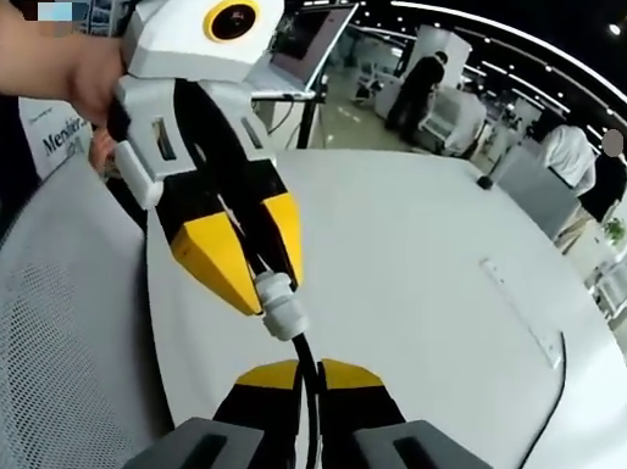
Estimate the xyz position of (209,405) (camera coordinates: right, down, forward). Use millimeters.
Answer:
(-97, 163, 192)

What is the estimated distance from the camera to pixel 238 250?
0.103 meters

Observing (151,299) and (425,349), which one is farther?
(425,349)

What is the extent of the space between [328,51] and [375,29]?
219.26 inches

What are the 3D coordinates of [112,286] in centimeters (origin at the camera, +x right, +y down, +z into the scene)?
(-22.7, 6.0, 22.4)

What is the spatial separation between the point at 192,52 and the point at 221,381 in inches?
10.49

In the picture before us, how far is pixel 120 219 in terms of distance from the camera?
0.899 ft

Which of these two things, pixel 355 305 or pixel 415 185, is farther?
pixel 415 185

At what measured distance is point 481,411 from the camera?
0.224m

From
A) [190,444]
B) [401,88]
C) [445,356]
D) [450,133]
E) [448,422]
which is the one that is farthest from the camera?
[401,88]

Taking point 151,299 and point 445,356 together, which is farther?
point 445,356

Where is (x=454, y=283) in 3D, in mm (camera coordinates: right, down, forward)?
(242, 83, 392)

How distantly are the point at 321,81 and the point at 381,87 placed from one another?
11.981 feet

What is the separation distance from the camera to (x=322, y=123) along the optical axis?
2.986 m

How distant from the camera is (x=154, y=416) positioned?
0.173m

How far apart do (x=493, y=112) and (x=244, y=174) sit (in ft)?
12.764

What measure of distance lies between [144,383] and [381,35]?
20.021 ft

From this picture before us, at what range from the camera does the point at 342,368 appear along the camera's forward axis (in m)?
0.093

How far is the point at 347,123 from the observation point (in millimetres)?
3220

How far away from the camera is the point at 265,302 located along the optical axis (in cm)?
10.6

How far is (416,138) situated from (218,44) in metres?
3.393

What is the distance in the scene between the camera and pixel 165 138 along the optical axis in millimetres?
97

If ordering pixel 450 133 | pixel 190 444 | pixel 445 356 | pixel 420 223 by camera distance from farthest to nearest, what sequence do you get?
pixel 450 133 → pixel 420 223 → pixel 445 356 → pixel 190 444
